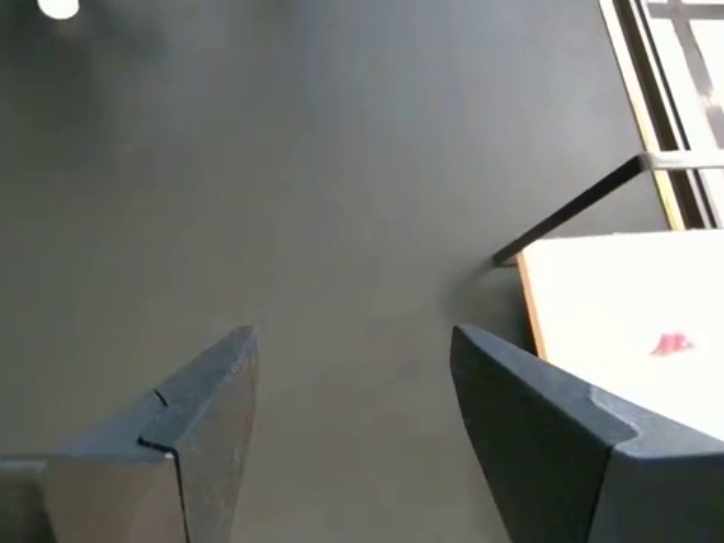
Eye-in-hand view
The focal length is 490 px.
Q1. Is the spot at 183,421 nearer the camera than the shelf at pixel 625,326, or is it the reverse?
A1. The spot at 183,421, it seems.

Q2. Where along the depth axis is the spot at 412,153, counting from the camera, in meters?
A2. I'd say 0.458 m.

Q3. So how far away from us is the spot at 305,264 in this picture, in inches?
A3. 16.0 in from the camera.

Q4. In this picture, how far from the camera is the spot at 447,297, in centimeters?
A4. Roughly 42.6 cm from the viewpoint.

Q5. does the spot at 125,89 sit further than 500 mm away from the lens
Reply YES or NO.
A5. NO

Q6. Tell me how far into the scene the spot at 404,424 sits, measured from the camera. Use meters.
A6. I'd estimate 0.388 m.

